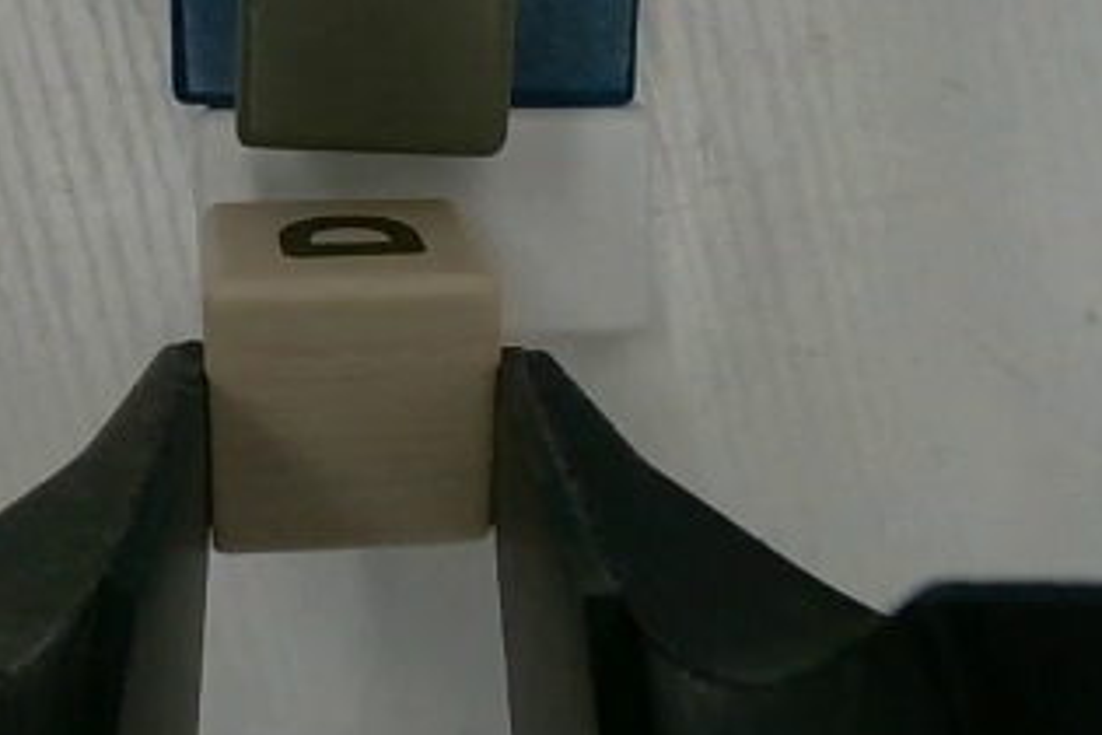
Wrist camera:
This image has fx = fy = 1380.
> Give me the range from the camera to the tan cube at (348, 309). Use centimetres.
13.5 centimetres.
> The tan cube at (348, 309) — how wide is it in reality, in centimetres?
2.8 centimetres.
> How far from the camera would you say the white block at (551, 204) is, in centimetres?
17.7 centimetres.
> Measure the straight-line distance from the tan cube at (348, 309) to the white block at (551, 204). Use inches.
2.0 inches.
